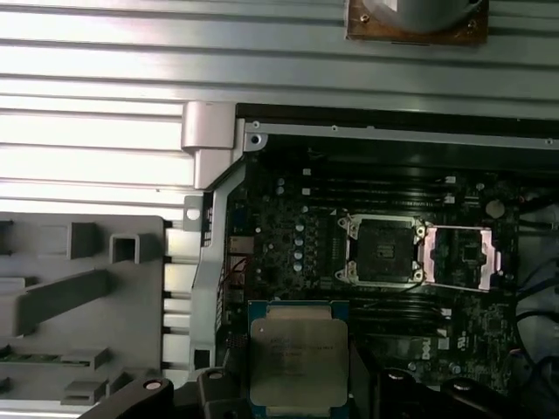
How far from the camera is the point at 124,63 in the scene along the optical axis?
394 mm

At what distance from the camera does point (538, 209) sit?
37.9 cm

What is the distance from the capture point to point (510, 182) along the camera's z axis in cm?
36.6

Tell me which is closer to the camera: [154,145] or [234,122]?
[234,122]

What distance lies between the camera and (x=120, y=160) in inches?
15.45

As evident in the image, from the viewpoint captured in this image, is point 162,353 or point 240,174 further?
point 162,353

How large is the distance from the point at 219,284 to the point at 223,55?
284 mm

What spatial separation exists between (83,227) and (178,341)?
0.530 ft

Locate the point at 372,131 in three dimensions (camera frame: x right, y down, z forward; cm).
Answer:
(6.0, -5.2, 22.0)

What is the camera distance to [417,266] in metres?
0.36

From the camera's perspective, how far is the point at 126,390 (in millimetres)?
98

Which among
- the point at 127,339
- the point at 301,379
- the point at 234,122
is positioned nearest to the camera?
the point at 301,379

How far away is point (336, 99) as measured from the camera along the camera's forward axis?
392 mm

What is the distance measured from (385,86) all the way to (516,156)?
0.18 meters

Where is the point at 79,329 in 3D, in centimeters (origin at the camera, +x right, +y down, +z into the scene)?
(-22.1, 13.0, 38.2)

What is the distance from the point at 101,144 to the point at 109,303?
0.18 metres

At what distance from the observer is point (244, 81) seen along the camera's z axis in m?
0.39

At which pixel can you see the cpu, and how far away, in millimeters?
(299, 357), 149 millimeters
